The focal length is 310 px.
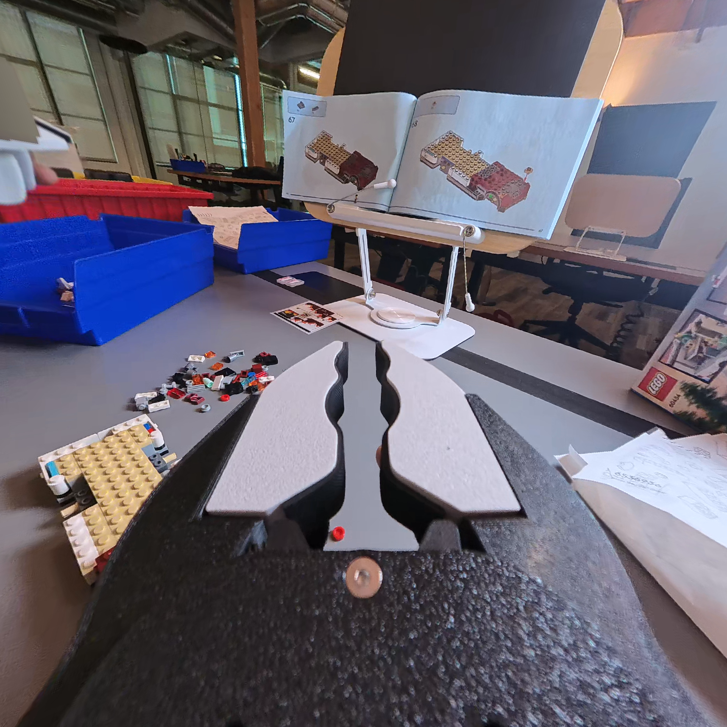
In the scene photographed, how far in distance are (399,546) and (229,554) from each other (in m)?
0.168

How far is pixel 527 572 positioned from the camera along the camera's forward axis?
0.054 m

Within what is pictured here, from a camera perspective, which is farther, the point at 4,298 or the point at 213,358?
the point at 4,298

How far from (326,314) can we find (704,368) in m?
0.460

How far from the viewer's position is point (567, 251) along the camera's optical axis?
130.2cm

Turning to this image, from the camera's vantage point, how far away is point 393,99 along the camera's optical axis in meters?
0.357

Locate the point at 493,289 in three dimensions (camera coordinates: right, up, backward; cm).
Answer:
(145.8, 82.8, -342.8)

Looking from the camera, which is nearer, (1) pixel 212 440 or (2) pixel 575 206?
(1) pixel 212 440

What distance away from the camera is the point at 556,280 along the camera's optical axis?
152.6cm

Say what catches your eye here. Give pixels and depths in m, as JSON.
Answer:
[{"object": "sticker sheet", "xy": [306, 315], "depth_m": 0.491}, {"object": "printed toy box", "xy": [684, 377], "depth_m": 0.332}, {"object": "red bin", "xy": [102, 197], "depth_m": 0.655}, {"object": "open instruction booklet", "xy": [432, 157], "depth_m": 0.346}, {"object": "grey table", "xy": [118, 365], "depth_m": 0.334}, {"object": "single small red stud", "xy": [337, 532], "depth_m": 0.197}]

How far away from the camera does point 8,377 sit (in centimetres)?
30.1

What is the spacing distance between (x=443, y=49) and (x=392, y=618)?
0.492 meters

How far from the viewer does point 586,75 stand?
0.290 metres

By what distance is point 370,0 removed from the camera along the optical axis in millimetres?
371

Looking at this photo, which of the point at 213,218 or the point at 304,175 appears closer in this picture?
the point at 304,175

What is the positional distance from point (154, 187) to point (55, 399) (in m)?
0.902

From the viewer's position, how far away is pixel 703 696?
0.147 meters

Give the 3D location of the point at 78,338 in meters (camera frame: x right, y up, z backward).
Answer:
(-0.330, 0.029, -0.353)
